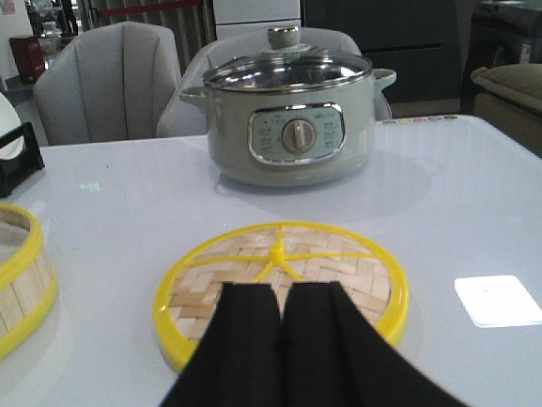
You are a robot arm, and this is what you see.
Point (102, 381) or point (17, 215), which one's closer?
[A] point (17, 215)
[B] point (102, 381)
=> B
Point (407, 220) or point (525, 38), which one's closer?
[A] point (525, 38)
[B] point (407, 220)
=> B
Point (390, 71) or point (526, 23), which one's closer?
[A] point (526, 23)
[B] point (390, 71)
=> B
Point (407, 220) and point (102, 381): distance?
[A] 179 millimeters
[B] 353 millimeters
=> B
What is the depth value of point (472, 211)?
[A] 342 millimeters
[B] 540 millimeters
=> B
